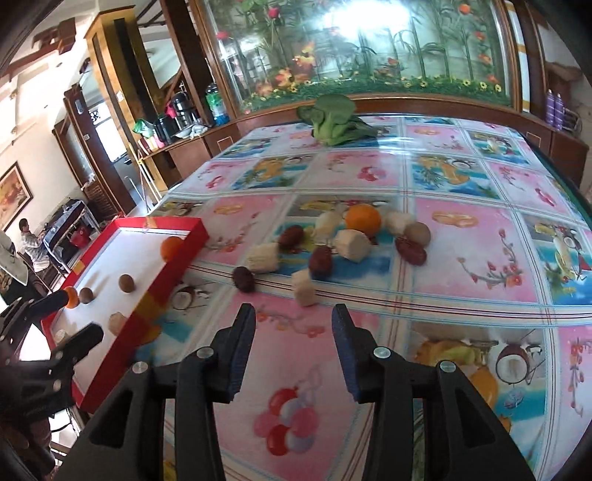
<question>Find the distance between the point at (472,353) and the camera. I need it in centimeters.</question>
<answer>10.4 centimeters</answer>
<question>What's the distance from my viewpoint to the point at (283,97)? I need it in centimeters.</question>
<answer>116.6 centimeters</answer>
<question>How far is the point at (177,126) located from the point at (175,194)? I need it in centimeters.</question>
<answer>151.5 centimeters</answer>
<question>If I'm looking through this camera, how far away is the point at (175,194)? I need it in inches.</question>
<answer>16.4 inches</answer>
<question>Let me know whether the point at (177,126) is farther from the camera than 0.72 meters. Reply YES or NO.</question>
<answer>YES</answer>
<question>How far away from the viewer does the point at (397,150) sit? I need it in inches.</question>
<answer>13.2 inches</answer>
